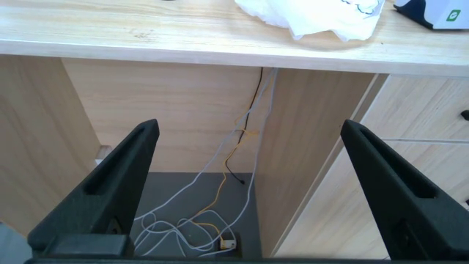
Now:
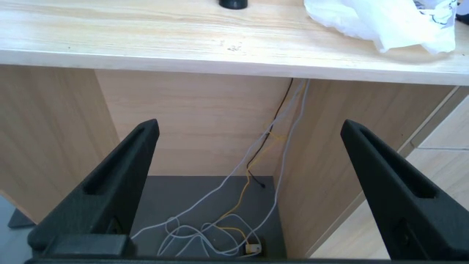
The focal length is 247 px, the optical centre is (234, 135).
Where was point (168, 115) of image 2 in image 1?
[142, 110]
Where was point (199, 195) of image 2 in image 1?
[177, 191]
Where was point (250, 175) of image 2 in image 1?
[229, 172]
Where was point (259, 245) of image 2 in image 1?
[234, 241]
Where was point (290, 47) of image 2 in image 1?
[200, 34]
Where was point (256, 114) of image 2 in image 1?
[229, 110]
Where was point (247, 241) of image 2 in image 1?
[221, 237]
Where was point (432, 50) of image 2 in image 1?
[343, 37]
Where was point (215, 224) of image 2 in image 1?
[192, 220]
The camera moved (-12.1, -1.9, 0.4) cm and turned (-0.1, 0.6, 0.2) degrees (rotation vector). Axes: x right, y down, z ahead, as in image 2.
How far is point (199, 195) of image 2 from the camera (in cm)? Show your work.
Match in image 1: (177, 191)
Lens distortion: small
Corrected for the turn = (177, 191) rotated by (0.1, -0.6, -0.2) degrees = (174, 191)
Disparity in x = 174 - 199 = -25 px
Pixels from centre = 174 - 234 = -60 px
Depth = (focal length * move right - pixels from centre * move ahead) / disparity = (247 * (-12.1) - (-60) * 0.4) / (-25) = (-2988.7 - (-24)) / (-25) = -2964.7 / (-25) = 118.6 cm
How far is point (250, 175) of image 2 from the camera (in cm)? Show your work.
Match in image 1: (229, 172)
Lens distortion: small
Corrected for the turn = (229, 172) rotated by (0.1, -0.6, -0.2) degrees = (227, 172)
Disparity in x = 227 - 250 = -23 px
Pixels from centre = 227 - 234 = -7 px
Depth = (focal length * move right - pixels from centre * move ahead) / disparity = (247 * (-12.1) - (-7) * 0.4) / (-23) = (-2988.7 - (-2.8)) / (-23) = -2985.9 / (-23) = 129.8 cm
